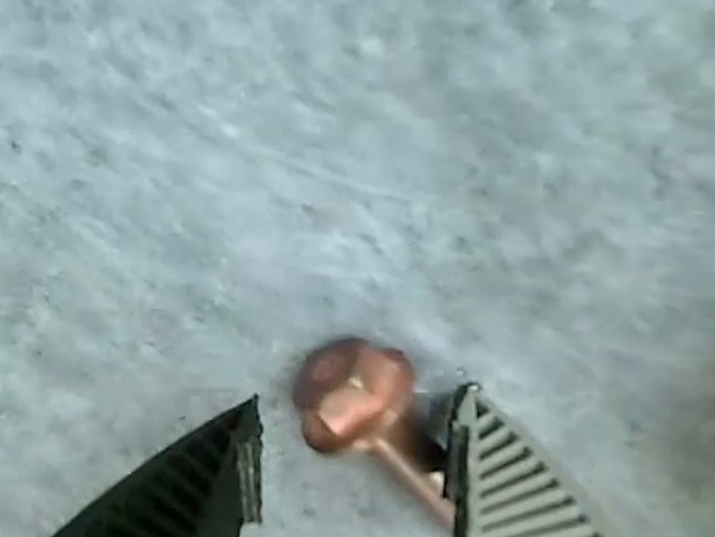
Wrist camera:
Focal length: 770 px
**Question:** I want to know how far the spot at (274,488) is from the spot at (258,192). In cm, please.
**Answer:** about 5.7 cm

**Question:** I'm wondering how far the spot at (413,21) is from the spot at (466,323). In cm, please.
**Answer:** about 4.6 cm

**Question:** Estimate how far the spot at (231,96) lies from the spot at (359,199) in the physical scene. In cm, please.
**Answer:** about 2.3 cm

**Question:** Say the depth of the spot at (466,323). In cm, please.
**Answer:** about 12.1 cm

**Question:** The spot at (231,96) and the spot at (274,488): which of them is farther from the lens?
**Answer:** the spot at (274,488)

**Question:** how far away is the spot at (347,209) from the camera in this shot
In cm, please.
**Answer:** about 11.3 cm

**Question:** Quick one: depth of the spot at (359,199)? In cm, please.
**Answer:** about 11.2 cm

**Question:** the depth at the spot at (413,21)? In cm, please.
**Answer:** about 10.2 cm

